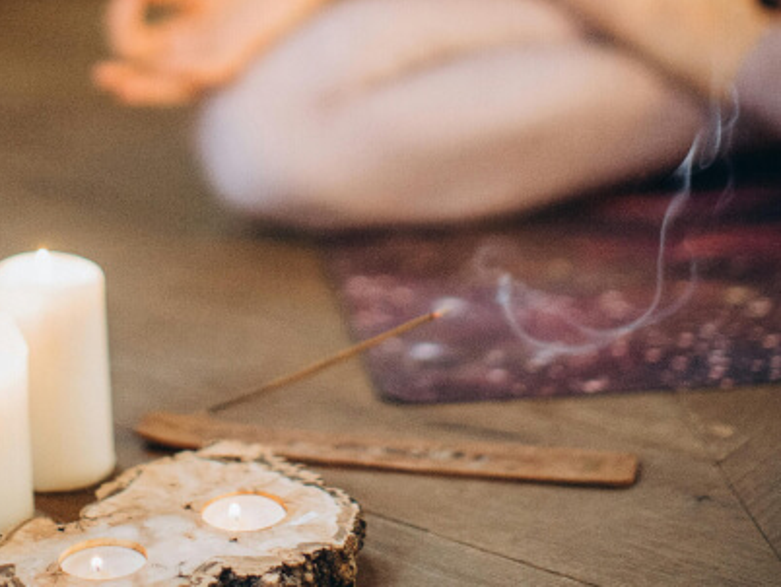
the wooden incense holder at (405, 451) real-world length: 232 mm
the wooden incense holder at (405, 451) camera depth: 886 mm
